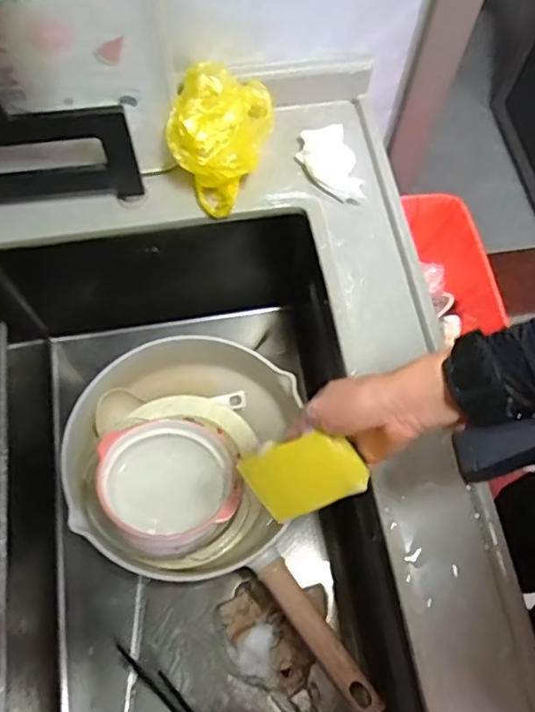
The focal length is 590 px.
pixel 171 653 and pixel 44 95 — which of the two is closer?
pixel 44 95

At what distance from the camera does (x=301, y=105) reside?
0.717 metres

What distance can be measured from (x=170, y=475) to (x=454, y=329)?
17.61 inches

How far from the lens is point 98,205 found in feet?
2.132

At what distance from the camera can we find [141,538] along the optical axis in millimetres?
621

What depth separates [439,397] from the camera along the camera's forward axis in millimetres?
426

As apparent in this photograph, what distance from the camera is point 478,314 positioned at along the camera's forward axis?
80.8 centimetres

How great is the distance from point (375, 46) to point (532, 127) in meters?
1.290

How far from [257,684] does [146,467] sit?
27.5 cm

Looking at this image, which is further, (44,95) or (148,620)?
(148,620)

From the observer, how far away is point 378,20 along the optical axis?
2.105 ft

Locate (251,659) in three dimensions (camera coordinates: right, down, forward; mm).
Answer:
(-18, 340, 656)

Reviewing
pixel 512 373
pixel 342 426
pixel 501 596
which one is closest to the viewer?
pixel 512 373

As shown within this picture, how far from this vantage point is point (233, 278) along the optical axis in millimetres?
796

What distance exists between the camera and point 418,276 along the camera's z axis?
609 mm

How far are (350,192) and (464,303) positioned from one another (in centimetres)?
27.6

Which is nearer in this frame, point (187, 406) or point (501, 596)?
point (501, 596)

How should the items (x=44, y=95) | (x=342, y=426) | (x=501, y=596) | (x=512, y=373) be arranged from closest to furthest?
1. (x=512, y=373)
2. (x=342, y=426)
3. (x=501, y=596)
4. (x=44, y=95)

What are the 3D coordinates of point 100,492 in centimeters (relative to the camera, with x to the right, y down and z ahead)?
(-18.1, 14.8, 63.7)

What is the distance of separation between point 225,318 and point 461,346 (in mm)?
466

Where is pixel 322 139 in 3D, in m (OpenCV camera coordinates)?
(0.063, -0.249, 0.673)

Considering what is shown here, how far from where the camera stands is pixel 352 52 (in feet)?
2.213

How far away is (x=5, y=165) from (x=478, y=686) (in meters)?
0.653
